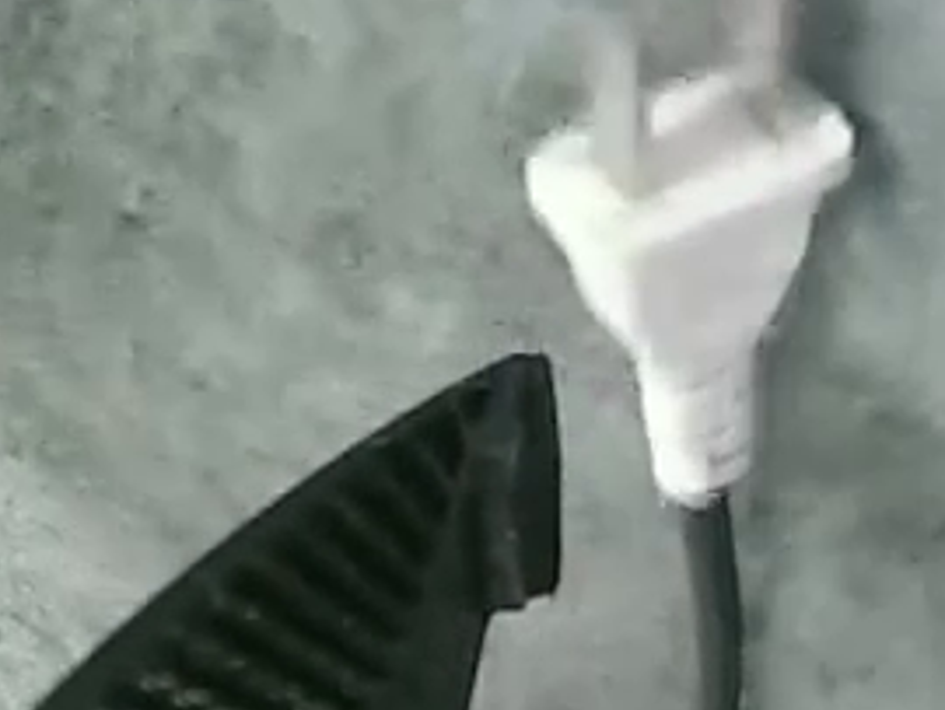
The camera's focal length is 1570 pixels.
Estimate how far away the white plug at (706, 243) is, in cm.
13.1
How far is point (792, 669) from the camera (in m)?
0.162
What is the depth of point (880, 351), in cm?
13.8
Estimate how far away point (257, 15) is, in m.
0.160
